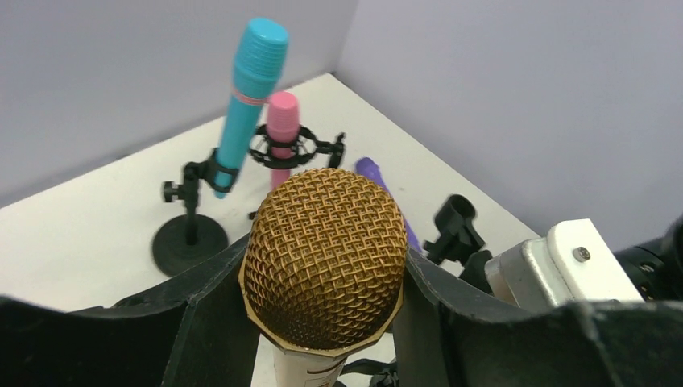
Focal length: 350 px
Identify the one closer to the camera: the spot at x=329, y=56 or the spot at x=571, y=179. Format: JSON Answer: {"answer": "spot at x=571, y=179"}
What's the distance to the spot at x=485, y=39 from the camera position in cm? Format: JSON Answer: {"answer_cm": 74.3}
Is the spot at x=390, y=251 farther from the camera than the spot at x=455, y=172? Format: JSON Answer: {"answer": false}
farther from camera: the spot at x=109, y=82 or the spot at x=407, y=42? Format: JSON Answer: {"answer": "spot at x=407, y=42"}
